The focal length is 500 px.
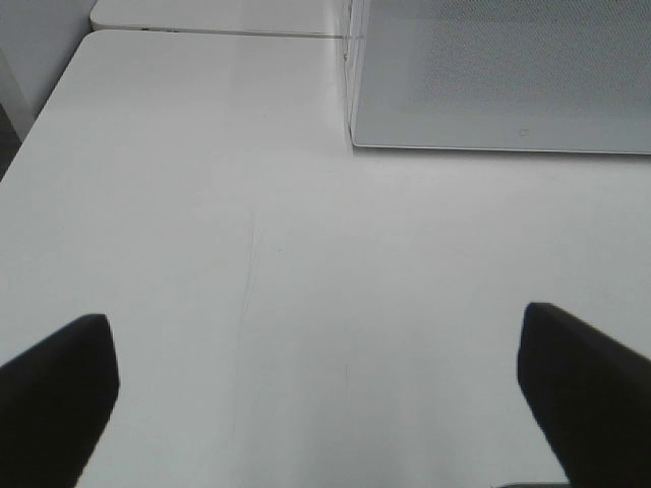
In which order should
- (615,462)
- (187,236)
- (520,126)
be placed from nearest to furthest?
(615,462), (187,236), (520,126)

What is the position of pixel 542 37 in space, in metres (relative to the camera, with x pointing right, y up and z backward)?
(0.189, 0.159, -0.437)

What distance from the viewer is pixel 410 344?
0.388 metres

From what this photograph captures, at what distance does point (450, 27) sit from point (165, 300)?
33.0cm

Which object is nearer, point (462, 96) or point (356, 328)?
point (356, 328)

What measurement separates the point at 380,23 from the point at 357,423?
0.320m

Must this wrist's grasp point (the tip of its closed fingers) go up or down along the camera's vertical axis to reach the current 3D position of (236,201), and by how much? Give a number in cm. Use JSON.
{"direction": "up", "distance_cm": 5.1}

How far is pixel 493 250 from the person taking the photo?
45.0 cm

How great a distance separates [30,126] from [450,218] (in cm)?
48.8

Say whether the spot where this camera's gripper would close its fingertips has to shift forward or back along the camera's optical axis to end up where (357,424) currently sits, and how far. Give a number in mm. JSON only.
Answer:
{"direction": "forward", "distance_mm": 226}

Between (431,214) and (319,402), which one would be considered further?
(431,214)

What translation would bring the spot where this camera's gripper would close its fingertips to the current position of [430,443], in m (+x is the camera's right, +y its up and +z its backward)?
(0.072, -0.117, -0.219)

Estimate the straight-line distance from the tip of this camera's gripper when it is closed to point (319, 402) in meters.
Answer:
0.254

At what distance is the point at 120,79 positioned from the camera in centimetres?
62.1

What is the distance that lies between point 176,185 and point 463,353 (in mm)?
310

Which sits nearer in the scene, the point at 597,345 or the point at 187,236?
the point at 597,345

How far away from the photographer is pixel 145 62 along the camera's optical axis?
2.125 feet

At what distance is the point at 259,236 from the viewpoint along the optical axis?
18.03 inches

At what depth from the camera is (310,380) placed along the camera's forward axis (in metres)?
0.367

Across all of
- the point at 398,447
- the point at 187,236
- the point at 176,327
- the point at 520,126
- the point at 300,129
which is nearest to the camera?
the point at 398,447

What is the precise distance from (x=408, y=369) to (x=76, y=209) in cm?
33.5

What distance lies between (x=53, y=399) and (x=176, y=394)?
0.931ft

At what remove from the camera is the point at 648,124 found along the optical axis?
50.1cm

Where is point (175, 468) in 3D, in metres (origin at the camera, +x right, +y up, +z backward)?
(-0.095, -0.158, -0.325)

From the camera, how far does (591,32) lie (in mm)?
433

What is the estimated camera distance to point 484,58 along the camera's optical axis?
0.451 meters

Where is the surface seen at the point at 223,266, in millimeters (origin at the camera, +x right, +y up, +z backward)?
(-87, -39, -434)
